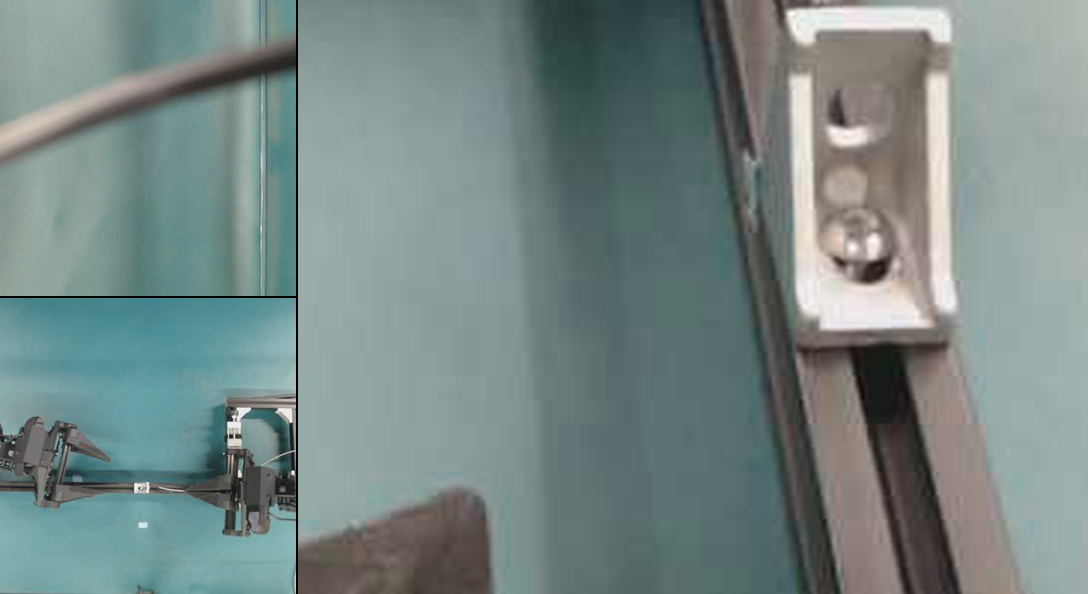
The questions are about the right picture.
<question>The metal fitting near (x=872, y=174) less wide than 0.036 meters?</question>
<answer>Yes.</answer>
<question>How long is the metal fitting near (x=872, y=174) from one end to the other? No need to be exact.</question>
<answer>The length of the metal fitting near (x=872, y=174) is about 0.04 meters.</answer>
<question>Please tell me the depth of the metal fitting near (x=872, y=174) as seen from the camera. No need to be exact.</question>
<answer>The range from the camera to the metal fitting near (x=872, y=174) is 0.22 meters.</answer>
